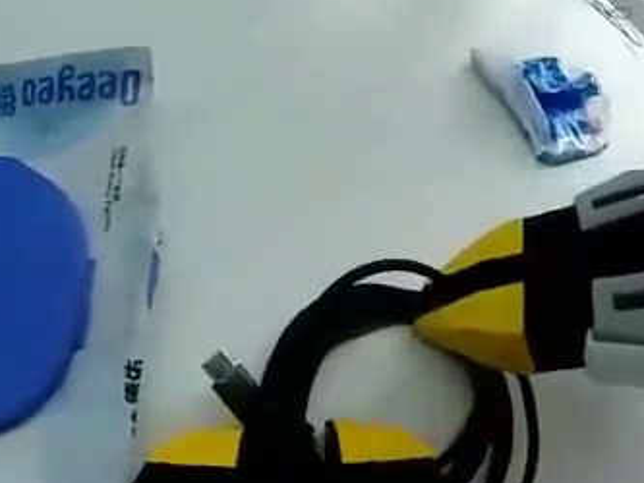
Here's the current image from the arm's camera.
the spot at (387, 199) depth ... 18.7 centimetres
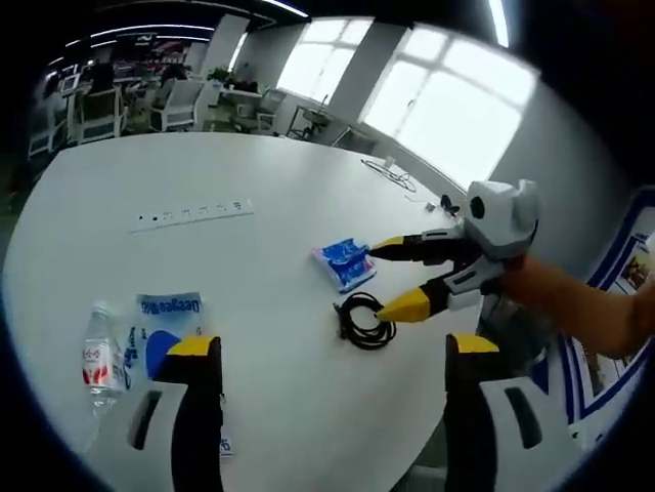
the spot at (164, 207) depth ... 34.4 centimetres
